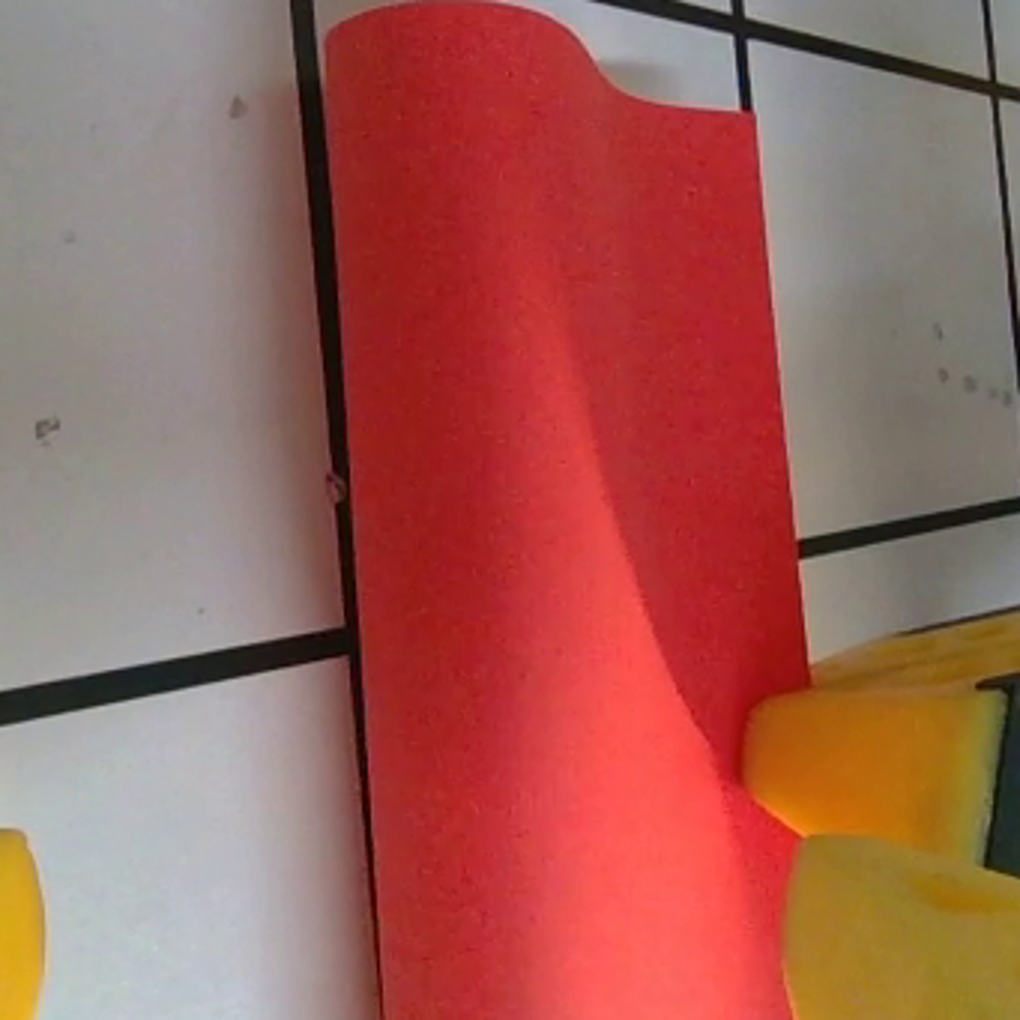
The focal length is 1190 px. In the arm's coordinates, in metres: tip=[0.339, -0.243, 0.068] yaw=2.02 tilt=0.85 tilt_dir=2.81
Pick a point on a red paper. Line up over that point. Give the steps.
Red paper: at (581, 605)
Spot straight below the gripper: (96, 791)
Gap right in the image: about 0.058 m
Gap up in the image: about 0.022 m
Image right, in the arm's axes = (cos(yaw), sin(yaw)) = (cos(2.02), sin(2.02)) = (-0.434, 0.901)
Image up, in the arm's axes = (-sin(yaw), cos(yaw)) = (-0.901, -0.434)
Move = gap right * image right + gap up * image up = 0.058 * (-0.434, 0.901) + 0.022 * (-0.901, -0.434) = (-0.045, 0.043) m
Target = tip + move = (0.339, -0.243) + (-0.045, 0.043) = (0.294, -0.200) m
Length of the move = sqrt((-0.045)^2 + 0.043^2) = 0.062 m
Lined up before the move (within 0.02 m)? 0.062 >= 0.02, so no
